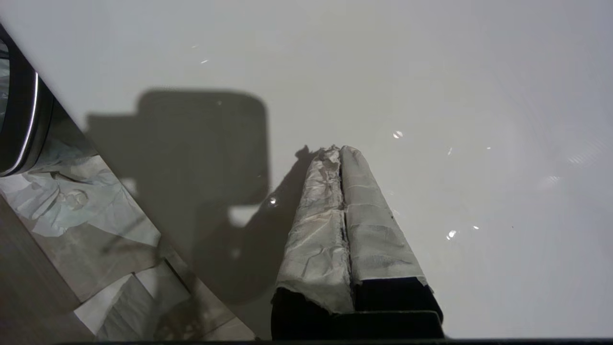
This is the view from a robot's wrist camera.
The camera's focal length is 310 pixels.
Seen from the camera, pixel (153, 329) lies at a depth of 0.635m.
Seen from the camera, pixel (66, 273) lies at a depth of 0.627m.
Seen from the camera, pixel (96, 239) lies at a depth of 0.633m.
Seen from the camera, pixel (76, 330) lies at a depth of 0.590m.
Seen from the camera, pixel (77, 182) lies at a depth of 0.588m.
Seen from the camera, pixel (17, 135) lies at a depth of 0.324m.
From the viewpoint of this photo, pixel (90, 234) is 0.627m away.
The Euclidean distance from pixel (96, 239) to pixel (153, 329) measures 0.220m.
